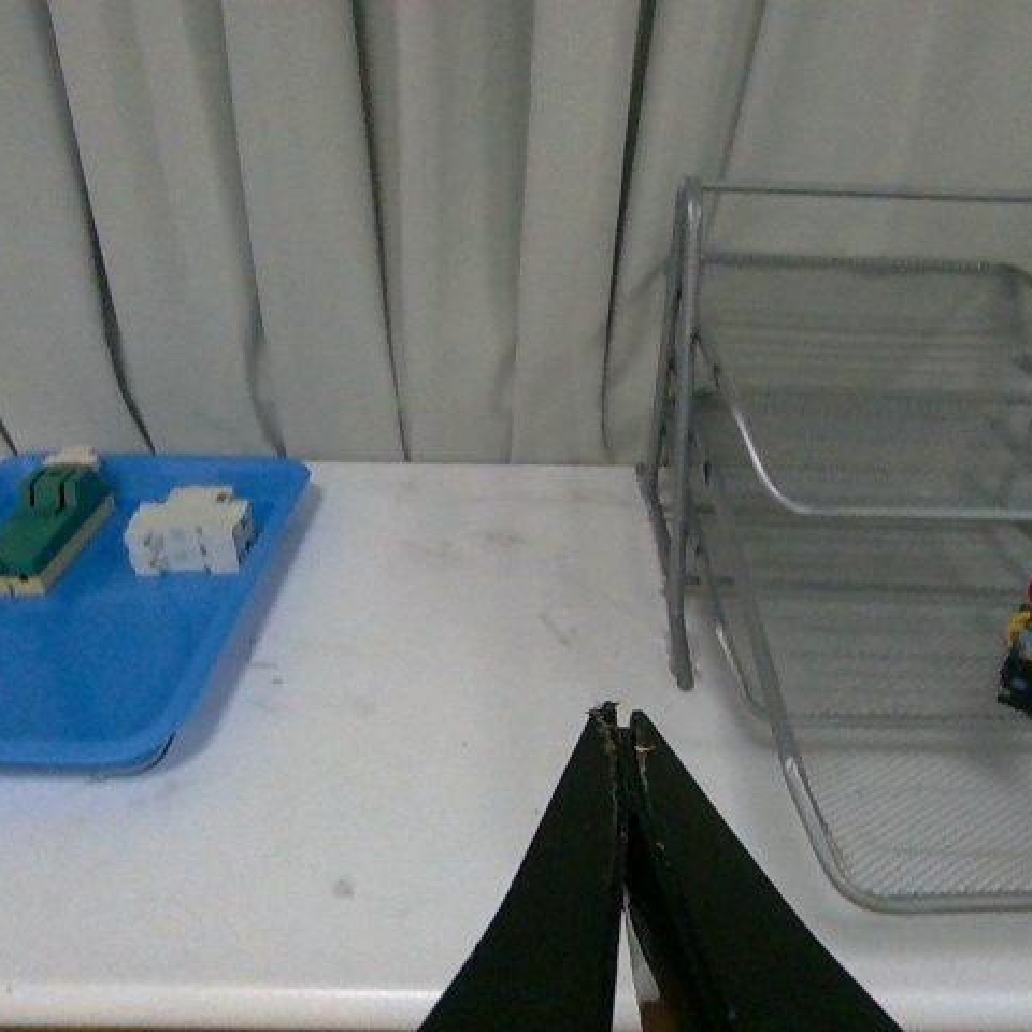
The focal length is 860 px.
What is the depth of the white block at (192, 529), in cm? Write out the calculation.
Physical size ≈ 8.6 cm
Edge pixels: (125, 529), (254, 529)
Size in pixels = 254 - 125 = 129 px
Depth = focal length × physical size / size in pixels = 860 × 8.6 / 129 = 57.3 cm
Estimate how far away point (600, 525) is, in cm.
66.8
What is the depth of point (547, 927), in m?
0.066
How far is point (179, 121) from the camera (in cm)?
57.0
